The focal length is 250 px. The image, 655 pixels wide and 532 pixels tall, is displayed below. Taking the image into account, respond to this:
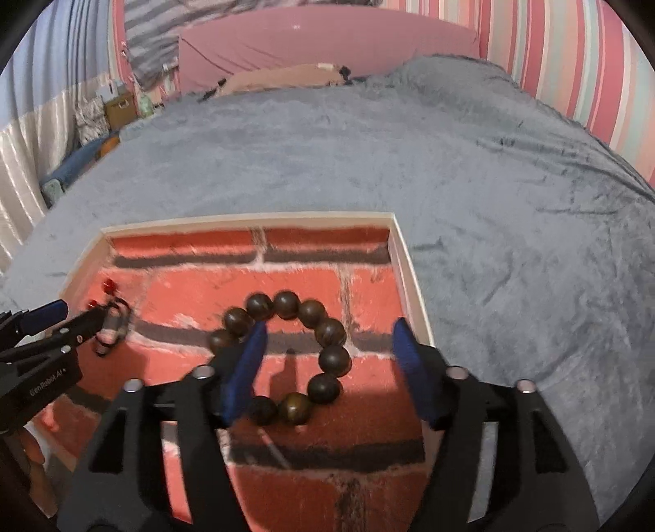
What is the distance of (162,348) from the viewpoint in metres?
0.16

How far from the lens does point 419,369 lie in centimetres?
7.8

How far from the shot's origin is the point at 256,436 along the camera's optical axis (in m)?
0.12

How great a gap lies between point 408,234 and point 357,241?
0.06m

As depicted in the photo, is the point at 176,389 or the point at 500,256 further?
the point at 500,256

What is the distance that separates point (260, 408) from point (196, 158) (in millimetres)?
456

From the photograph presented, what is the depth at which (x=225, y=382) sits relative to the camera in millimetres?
69

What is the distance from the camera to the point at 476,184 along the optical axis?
1.071ft

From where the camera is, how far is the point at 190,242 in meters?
0.23

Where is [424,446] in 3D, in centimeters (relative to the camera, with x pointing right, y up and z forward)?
(5.7, -11.0, 11.1)

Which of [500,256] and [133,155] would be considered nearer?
[500,256]

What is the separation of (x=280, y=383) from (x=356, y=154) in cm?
35.5

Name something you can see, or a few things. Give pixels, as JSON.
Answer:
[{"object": "hair tie", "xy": [110, 319]}, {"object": "brown wooden bead bracelet", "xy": [327, 332]}]

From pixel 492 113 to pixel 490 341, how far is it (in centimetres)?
64.5

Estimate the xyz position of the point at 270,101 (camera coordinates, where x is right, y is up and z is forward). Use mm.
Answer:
(-195, 548, 733)

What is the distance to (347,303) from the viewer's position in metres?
0.19

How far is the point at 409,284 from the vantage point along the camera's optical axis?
16.7 centimetres

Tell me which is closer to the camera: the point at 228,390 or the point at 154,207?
the point at 228,390
